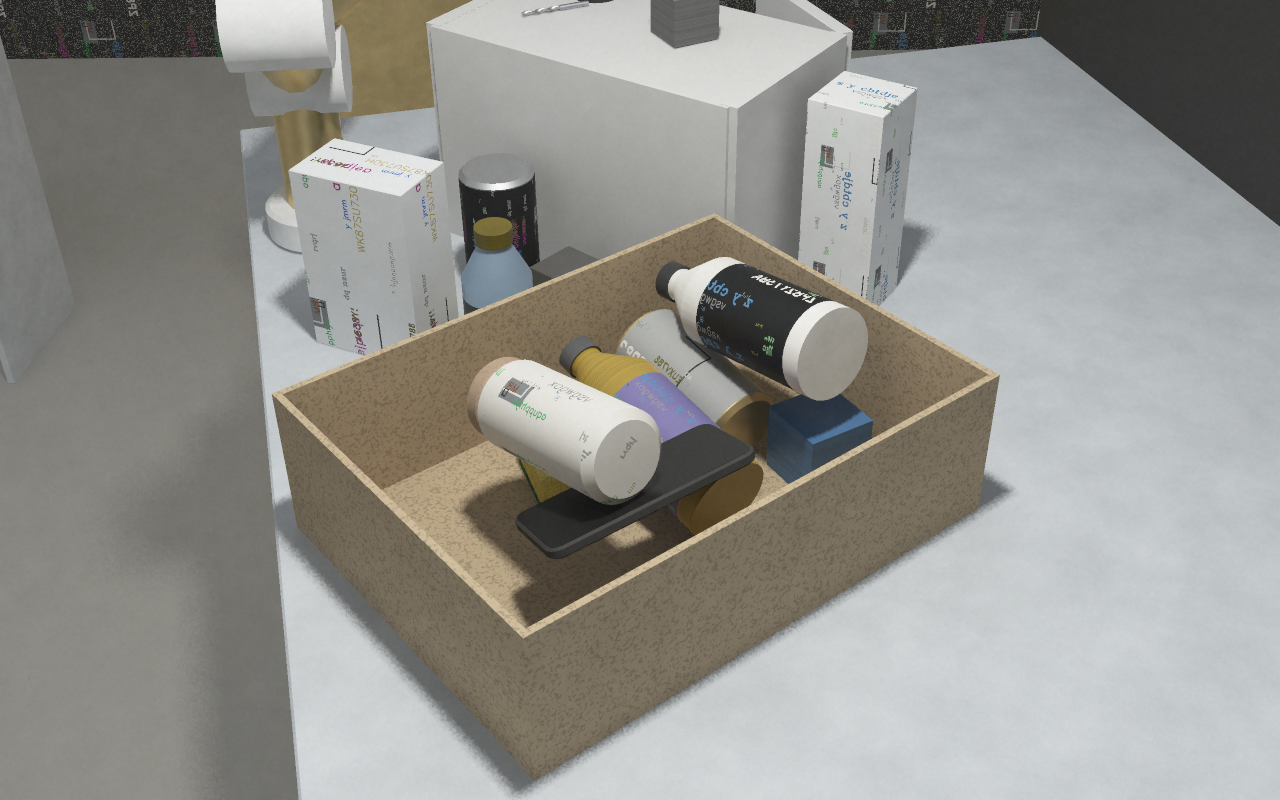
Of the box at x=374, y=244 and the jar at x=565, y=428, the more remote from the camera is the box.
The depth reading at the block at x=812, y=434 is 42 inches.
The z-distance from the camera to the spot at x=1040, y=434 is 45 inches.
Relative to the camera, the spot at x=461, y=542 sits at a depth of 41 inches.
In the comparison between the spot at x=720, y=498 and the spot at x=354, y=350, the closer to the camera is the spot at x=720, y=498.
